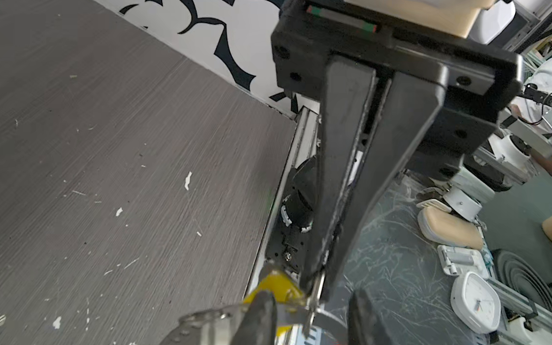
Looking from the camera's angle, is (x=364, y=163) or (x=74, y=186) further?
(x=74, y=186)

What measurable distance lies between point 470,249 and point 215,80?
69.4 centimetres

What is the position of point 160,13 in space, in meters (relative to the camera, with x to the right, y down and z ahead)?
(-0.271, -0.357, 0.772)

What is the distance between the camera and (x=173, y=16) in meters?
0.769

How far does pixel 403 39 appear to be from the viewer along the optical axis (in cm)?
12.5

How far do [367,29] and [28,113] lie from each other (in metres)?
0.569

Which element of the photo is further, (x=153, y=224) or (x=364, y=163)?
(x=153, y=224)

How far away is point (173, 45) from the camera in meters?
0.823

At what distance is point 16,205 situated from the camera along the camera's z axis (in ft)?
1.493

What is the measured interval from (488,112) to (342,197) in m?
0.074

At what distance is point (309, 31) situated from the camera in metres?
0.125

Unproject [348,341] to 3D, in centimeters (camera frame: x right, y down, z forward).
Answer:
(1.7, 3.5, 8.0)

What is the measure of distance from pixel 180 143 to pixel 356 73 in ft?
1.756

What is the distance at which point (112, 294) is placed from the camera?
17.69 inches

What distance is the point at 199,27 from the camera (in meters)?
0.773

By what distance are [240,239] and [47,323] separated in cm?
24.9

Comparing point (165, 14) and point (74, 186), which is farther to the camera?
point (165, 14)

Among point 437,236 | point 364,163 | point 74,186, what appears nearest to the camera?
point 364,163

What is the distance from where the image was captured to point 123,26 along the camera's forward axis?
2.345ft

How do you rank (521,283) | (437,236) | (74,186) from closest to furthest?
(74,186) < (437,236) < (521,283)

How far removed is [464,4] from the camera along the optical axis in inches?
2.81

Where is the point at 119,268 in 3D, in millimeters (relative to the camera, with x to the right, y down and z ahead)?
(-198, 109, 467)

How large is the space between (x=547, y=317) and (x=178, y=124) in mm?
921
